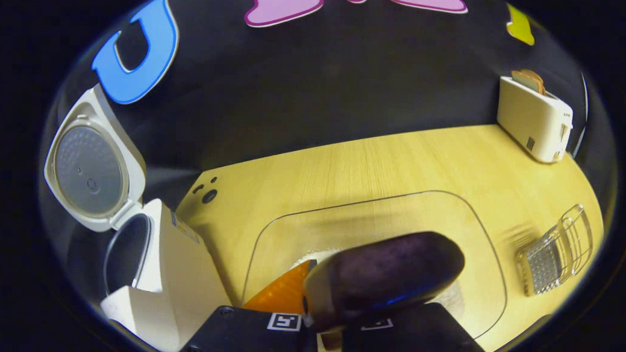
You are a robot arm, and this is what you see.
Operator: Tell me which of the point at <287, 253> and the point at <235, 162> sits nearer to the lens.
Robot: point at <287, 253>
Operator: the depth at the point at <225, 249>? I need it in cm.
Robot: 31.6
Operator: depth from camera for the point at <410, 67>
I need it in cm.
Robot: 25.8
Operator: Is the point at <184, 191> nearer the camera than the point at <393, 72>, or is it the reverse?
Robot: point at <393, 72>
